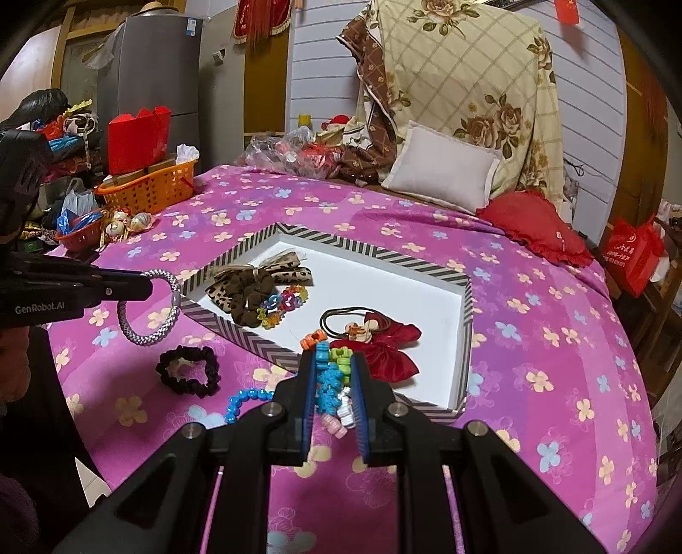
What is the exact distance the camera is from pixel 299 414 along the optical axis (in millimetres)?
76

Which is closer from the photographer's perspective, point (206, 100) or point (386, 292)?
point (386, 292)

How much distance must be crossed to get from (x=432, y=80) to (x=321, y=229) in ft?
2.845

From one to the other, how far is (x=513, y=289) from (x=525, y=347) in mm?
146

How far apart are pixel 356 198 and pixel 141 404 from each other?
2.105ft

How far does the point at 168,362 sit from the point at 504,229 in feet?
2.584

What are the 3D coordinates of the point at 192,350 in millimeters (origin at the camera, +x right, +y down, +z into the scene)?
(-144, 63, 242)

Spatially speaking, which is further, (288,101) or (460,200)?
(288,101)

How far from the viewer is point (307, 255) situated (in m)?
0.416

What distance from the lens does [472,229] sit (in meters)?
0.578

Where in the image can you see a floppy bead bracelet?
(330, 370)

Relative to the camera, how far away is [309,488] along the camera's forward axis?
155mm

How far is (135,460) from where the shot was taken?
0.466 feet

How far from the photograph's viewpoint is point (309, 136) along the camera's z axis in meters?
1.042

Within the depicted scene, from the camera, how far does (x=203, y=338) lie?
0.882ft

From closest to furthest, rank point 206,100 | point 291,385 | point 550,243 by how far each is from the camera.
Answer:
point 291,385 < point 550,243 < point 206,100

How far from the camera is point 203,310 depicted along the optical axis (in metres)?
0.254

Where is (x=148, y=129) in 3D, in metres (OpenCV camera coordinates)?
(-0.480, -0.428, 0.464)
